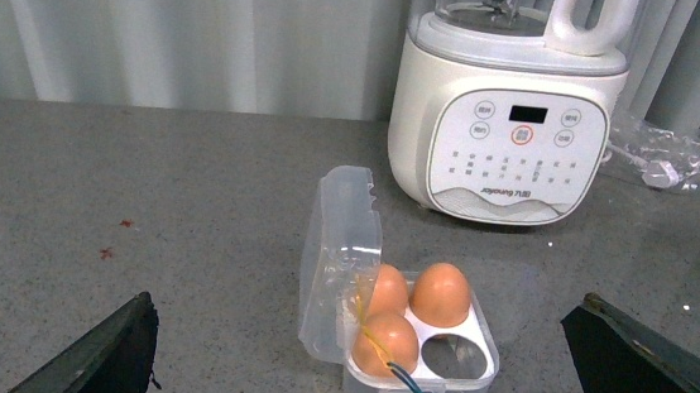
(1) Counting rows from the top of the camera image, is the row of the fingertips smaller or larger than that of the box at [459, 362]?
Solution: Smaller.
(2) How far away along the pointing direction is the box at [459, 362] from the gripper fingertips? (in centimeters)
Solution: 15.5 cm.
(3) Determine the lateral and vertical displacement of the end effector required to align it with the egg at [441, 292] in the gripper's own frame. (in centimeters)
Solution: 7.7 cm to the right / 15.4 cm down.
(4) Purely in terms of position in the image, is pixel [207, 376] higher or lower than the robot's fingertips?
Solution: Lower.
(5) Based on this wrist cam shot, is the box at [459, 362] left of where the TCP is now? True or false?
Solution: False.
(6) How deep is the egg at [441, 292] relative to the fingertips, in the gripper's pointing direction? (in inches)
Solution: 7.5 in.
